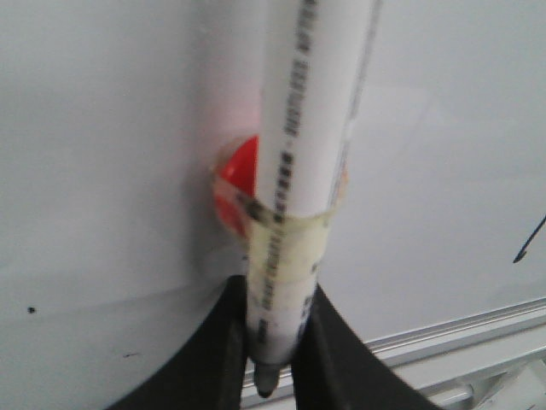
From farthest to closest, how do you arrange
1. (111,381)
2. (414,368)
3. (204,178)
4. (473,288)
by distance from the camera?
(414,368), (473,288), (111,381), (204,178)

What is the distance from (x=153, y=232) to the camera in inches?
4.01

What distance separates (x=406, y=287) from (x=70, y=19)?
0.14m

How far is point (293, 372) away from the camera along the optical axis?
10.3 cm

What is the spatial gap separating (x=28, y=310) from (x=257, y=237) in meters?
0.07

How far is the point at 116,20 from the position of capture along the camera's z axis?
70 millimetres

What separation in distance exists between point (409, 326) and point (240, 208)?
128mm

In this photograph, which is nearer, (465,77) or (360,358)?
(360,358)

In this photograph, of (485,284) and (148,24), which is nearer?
(148,24)

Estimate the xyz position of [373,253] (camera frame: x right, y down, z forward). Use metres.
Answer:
(0.032, 0.021, 0.137)

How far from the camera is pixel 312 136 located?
0.07 metres

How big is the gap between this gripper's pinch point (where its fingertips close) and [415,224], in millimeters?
53

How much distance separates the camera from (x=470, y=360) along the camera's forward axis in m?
0.24

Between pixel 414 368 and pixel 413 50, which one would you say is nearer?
pixel 413 50

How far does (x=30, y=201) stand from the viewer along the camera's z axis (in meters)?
0.09

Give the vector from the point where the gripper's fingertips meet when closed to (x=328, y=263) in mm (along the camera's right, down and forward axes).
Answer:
(18, -9, 17)

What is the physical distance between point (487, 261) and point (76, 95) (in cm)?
15.5

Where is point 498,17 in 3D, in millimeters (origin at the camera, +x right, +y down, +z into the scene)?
(49, -37, 92)

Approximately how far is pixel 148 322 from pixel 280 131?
0.274 feet

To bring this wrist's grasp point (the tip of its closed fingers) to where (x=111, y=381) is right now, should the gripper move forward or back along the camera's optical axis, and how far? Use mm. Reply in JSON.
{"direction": "forward", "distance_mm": 21}

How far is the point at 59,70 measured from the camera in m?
0.07

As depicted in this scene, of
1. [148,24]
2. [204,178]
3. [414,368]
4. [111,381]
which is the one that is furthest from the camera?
[414,368]

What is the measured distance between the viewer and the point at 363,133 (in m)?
0.10

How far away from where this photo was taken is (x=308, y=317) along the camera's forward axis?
89 millimetres

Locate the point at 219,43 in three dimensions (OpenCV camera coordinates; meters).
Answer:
(-0.010, -0.026, 0.077)

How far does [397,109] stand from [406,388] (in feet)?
0.20

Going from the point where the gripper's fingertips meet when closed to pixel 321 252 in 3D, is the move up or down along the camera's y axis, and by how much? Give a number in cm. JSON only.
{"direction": "up", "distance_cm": 2.0}
